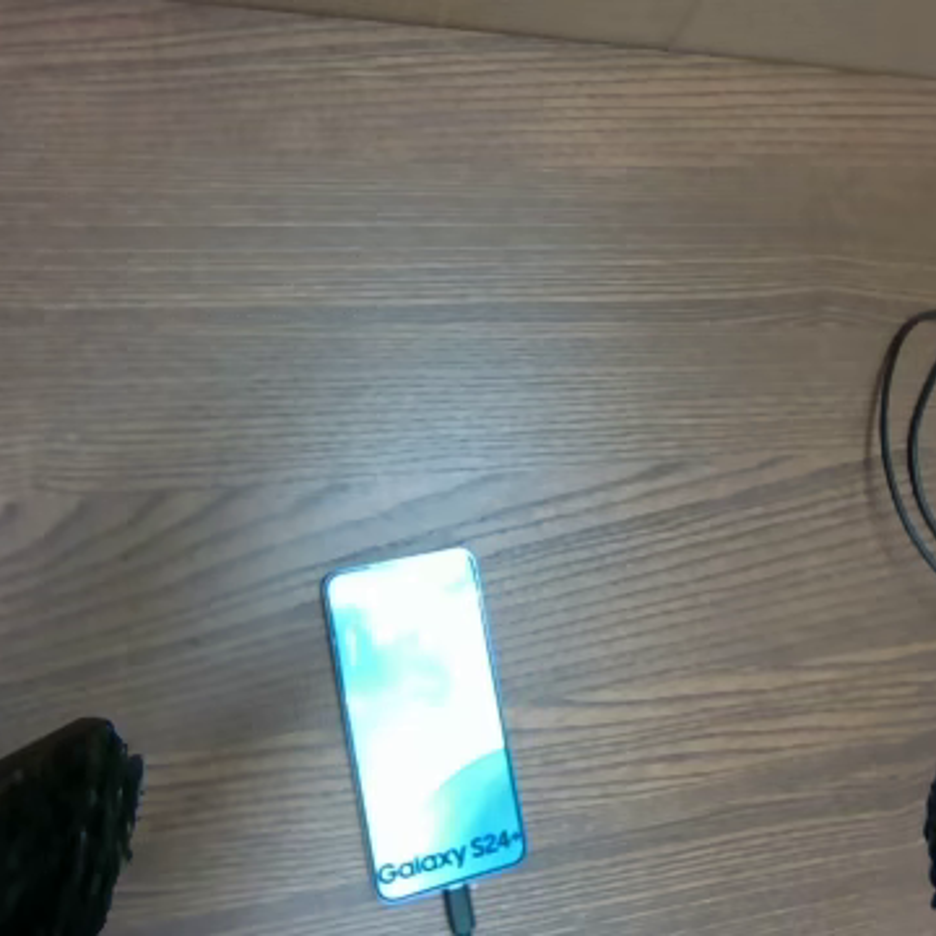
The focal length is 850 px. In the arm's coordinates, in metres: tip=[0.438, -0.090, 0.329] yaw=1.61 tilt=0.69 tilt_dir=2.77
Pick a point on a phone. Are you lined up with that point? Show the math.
Phone: pixel (401, 607)
Spot straight below the gripper: (323, 650)
Offset right in the picture ≈ 0.035 m
Offset up in the picture ≈ 0.021 m
Picture right, in the arm's axes = (cos(yaw), sin(yaw)) = (cos(1.61), sin(1.61)) = (-0.039, 0.999)
Picture up, in the arm's axes = (-sin(yaw), cos(yaw)) = (-0.999, -0.039)
Move = offset right × picture right + offset up × picture up = 0.035 × (-0.039, 0.999) + 0.021 × (-0.999, -0.039) = (-0.022, 0.034) m
Goal = tip + move = (0.438, -0.090) + (-0.022, 0.034) = (0.416, -0.056) m
Length of the move = √((-0.022)² + 0.034²) = 0.040 m
Lined up (within 0.02 m)? 0.040 ≥ 0.02, so no
